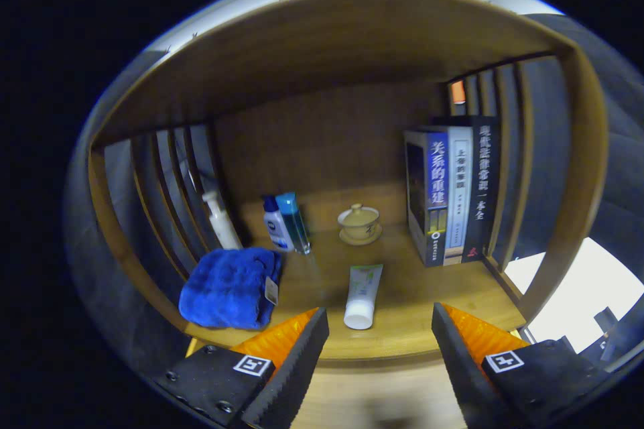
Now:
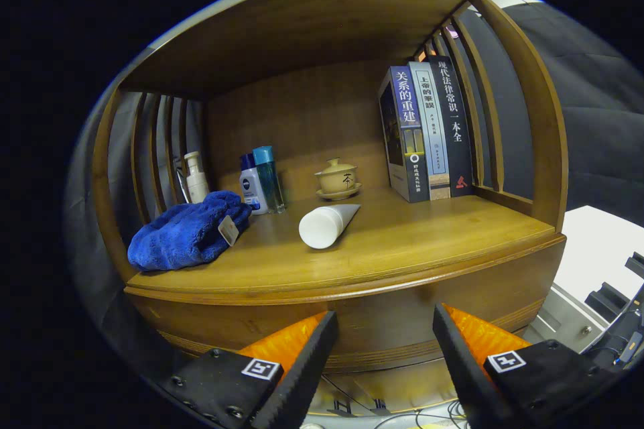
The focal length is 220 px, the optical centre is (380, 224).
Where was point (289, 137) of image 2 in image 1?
[307, 169]
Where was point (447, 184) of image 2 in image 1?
[460, 253]
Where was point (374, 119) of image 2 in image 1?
[398, 157]
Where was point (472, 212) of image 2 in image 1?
[473, 293]
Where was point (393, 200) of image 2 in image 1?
[410, 255]
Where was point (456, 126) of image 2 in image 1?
[481, 205]
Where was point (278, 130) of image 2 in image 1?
[296, 160]
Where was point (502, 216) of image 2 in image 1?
[494, 303]
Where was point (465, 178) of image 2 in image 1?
[477, 249]
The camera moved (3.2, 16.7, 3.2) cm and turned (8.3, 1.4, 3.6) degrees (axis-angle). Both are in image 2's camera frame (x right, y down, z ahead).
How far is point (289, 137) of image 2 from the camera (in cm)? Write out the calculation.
Same point in image 1: (307, 169)
Lens distortion: too large to triangulate
Depth ≈ 42.1 cm
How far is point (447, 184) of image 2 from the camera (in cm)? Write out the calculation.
Same point in image 1: (460, 253)
Lens distortion: too large to triangulate
Depth ≈ 31.0 cm
